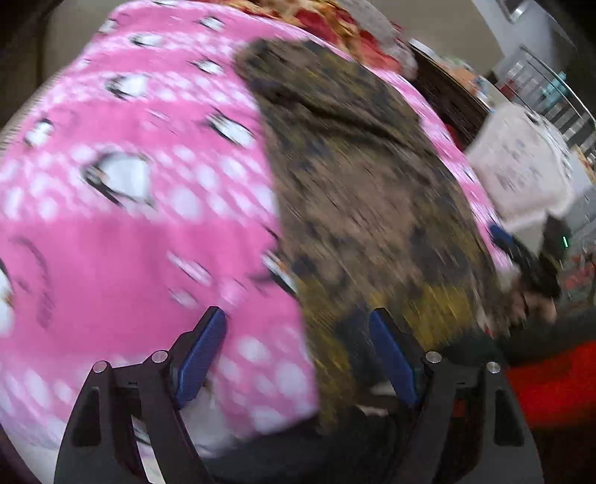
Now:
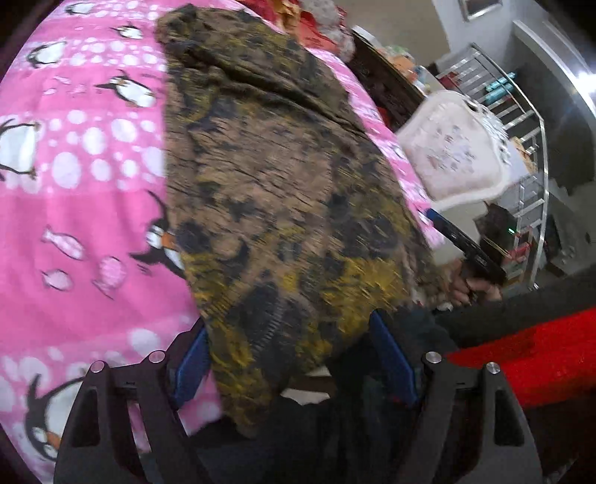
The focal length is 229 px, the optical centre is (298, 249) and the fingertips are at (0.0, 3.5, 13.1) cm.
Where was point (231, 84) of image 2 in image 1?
[318, 122]
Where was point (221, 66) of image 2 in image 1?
[304, 103]
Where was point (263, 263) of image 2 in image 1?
[358, 287]
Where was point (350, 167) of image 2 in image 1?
[427, 197]
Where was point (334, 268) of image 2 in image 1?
[414, 292]
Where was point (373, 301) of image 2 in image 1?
[444, 322]
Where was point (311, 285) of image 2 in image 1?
[395, 306]
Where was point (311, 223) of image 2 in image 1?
[395, 252]
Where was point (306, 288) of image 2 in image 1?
[390, 308]
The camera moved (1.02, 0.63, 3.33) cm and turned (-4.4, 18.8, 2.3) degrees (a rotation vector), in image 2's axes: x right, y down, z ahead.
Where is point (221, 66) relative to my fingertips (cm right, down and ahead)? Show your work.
In image 1: (304, 103)
Lens distortion: too large to triangulate
Depth: about 17.2 cm
Right of the camera: about -8.1 cm
Down from the camera: about -19.2 cm
From the fingertips = (right, down, depth) - fingertips = (-8.1, -19.2, 17.2) - (0.0, 3.5, 13.1) = (-8.1, -22.7, 4.1) cm
If I closed now, would that point be between the fingertips? no
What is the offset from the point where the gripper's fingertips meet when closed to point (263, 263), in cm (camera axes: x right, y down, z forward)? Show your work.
In image 1: (358, 287)
Lens distortion: too large to triangulate
Depth: about 13.7 cm
Right of the camera = (x - centre x) * depth / focal length = (263 - 298) * 13.7 / 229 = -2.1 cm
Down from the camera = (y - centre y) * depth / focal length = (263 - 249) * 13.7 / 229 = 0.8 cm
From the fingertips = (right, down, depth) - fingertips = (-2.1, 0.8, 13.7) - (0.0, 3.5, 13.1) = (-2.1, -2.7, 0.6) cm
If I closed now, would that point be between the fingertips? no
